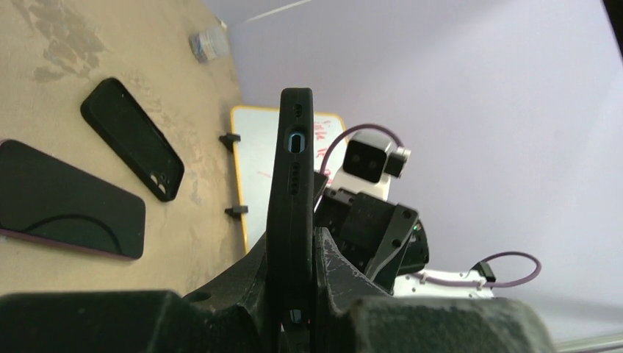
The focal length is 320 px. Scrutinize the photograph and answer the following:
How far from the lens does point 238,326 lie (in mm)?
53

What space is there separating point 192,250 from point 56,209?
0.208 m

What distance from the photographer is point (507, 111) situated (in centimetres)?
78.1

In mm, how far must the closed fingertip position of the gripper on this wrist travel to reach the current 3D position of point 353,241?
155

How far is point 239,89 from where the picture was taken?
0.845 meters

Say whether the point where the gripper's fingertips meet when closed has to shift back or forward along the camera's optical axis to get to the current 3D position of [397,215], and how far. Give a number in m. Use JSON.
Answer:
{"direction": "forward", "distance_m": 0.135}

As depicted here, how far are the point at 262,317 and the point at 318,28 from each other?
2.950 ft

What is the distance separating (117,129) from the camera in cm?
34.6

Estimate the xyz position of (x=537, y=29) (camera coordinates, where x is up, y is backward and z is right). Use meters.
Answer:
(0.371, -0.770, 0.546)

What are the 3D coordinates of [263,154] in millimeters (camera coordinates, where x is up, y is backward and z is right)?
(53, -658, -110)

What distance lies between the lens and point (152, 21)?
484mm

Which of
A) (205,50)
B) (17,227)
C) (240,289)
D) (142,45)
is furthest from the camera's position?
(205,50)

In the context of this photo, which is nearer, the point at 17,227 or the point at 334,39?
the point at 17,227

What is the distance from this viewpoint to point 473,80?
793 mm

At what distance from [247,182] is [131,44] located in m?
0.296

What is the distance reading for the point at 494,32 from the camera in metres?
0.786

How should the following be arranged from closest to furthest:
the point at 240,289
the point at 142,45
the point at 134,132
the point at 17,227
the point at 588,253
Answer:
the point at 240,289
the point at 17,227
the point at 134,132
the point at 142,45
the point at 588,253

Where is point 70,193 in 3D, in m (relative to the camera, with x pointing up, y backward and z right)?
(-0.012, -0.268, -0.211)

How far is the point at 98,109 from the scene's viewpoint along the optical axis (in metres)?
0.327

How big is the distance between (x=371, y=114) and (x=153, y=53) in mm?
533

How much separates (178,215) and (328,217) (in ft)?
0.764

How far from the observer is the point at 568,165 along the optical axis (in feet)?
2.490

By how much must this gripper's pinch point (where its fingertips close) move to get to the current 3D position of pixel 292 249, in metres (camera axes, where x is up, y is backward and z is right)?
(0.005, 0.060, 0.001)

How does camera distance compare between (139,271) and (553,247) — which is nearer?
(139,271)

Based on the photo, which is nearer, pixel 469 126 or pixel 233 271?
pixel 233 271

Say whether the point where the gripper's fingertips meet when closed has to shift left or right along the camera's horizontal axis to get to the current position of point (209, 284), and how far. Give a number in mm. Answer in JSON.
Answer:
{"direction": "left", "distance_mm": 20}

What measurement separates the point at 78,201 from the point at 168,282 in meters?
0.150
